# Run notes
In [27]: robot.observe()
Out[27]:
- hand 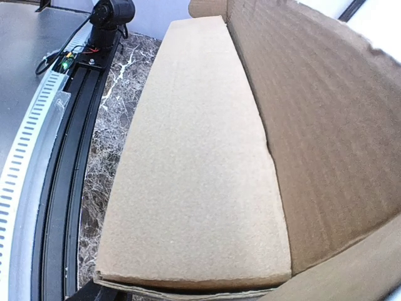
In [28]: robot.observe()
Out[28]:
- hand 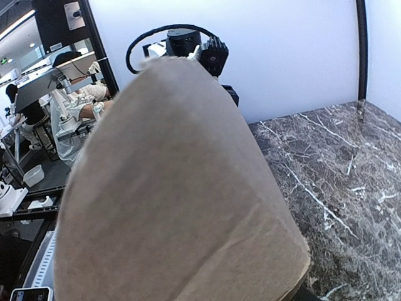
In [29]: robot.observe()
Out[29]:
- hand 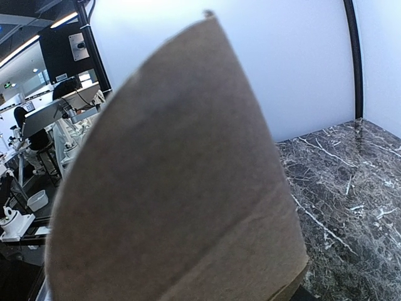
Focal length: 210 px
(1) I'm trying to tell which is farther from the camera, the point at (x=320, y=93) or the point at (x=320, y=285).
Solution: The point at (x=320, y=93) is further.
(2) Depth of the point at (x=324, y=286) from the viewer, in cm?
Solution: The depth is 28.4 cm.
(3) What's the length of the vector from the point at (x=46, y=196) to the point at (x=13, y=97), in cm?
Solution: That's roughly 211.0 cm.
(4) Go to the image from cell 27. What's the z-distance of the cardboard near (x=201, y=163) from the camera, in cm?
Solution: Roughly 7.7 cm.
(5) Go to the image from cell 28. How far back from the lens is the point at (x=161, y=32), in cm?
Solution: It's about 63.1 cm away.
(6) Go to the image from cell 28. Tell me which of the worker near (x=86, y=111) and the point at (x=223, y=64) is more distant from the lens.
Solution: The worker near (x=86, y=111), it's more distant.
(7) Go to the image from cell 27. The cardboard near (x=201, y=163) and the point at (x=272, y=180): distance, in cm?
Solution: Somewhere around 2.6 cm.
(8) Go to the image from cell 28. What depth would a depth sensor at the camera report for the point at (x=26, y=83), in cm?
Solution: 57.0 cm or so.
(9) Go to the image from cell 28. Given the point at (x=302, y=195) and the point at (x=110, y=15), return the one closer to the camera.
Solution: Going with the point at (x=302, y=195).
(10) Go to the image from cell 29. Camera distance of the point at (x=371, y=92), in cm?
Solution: About 67.4 cm from the camera.
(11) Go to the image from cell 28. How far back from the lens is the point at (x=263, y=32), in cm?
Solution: Approximately 63.8 cm.
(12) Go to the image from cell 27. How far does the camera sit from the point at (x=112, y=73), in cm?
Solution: It's 43.7 cm away.
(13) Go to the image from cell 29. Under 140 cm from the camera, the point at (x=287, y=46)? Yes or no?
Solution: yes
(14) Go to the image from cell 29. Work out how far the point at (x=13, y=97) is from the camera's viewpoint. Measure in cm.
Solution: Estimated at 294.0 cm.
